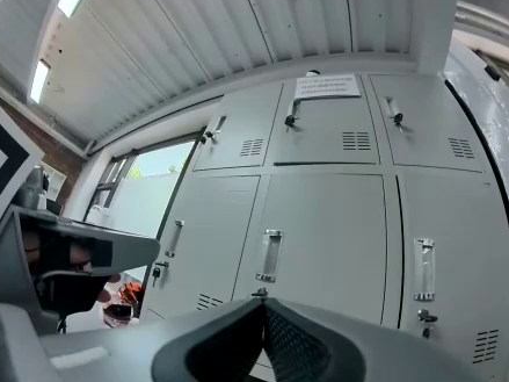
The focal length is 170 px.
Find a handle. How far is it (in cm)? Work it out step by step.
Pixel: (273, 236)
Opposite edges: (265, 280), (274, 229)
Size in the image = sqrt((274 - 265)^2 + (280 - 229)^2) = 52 px
Real size: about 10.4 cm
Depth = focal length * real size / size in the image = 170 * 10.4 / 52 = 34.0 cm
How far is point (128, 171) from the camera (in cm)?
239.3
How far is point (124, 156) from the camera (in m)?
2.640
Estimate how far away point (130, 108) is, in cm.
195.4
